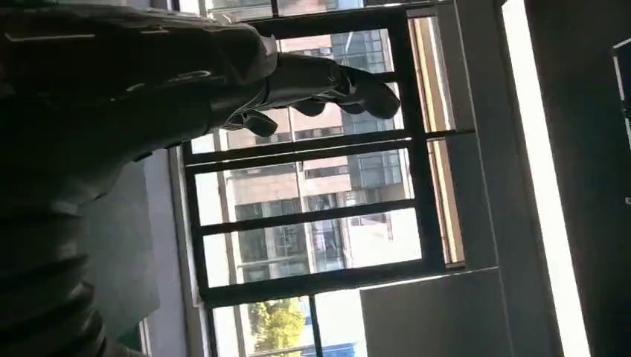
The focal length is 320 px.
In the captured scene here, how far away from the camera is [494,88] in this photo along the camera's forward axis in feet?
5.841

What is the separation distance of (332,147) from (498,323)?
134.9 centimetres

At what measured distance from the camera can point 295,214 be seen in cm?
181.8

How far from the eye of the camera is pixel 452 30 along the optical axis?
185.6cm

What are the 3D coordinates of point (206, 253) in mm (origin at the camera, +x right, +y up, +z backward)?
(-649, -418, -1801)

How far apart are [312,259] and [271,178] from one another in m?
0.511

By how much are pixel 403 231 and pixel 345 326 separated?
63.8 centimetres

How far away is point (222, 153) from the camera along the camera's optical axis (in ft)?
5.997

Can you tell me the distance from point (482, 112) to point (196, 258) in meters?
1.804

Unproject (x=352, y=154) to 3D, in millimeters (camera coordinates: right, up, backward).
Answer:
(180, 149, -1841)

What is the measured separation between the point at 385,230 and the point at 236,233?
847 mm

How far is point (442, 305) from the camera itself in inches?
69.32

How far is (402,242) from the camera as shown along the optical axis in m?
1.816

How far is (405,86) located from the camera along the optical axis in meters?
1.851

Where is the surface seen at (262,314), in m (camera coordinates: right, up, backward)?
(-0.339, -0.779, -1.833)

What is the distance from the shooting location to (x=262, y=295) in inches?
70.00

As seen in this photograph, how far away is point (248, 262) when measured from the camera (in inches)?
70.93

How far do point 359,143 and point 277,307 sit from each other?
1.060 meters
